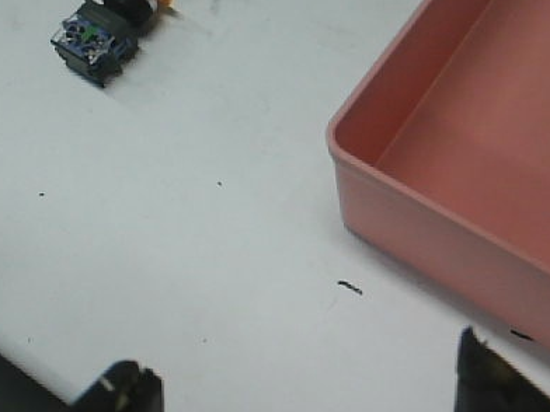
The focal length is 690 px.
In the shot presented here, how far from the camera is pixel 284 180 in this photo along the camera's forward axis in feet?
1.376

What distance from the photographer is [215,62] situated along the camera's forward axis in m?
0.457

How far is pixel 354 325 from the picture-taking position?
381 millimetres

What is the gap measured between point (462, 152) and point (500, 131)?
28 millimetres

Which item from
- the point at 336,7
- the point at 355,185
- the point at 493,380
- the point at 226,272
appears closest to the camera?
the point at 493,380

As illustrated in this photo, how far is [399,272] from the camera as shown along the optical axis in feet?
1.284

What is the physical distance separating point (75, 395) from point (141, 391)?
0.956 ft

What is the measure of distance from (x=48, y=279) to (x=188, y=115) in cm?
13.1

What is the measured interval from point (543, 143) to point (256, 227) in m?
0.180

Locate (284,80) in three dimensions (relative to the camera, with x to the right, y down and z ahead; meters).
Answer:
(0.006, -0.081, 0.449)

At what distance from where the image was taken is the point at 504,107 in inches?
16.79

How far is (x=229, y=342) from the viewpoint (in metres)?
0.379

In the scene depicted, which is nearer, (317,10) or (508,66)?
(508,66)

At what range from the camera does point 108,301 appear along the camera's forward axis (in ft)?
1.285

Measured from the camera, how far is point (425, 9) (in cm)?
34.1

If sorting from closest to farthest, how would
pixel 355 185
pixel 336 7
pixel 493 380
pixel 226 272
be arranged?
pixel 493 380
pixel 355 185
pixel 226 272
pixel 336 7

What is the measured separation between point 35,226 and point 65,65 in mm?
114

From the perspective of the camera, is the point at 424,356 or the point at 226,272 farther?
the point at 226,272

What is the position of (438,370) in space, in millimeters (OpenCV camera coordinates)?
(88, 89, 369)

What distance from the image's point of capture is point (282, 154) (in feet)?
1.399

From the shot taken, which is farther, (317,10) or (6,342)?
(317,10)

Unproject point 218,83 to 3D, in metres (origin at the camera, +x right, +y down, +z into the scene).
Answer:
(-0.037, -0.079, 0.450)

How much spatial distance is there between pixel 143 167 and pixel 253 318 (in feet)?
0.387
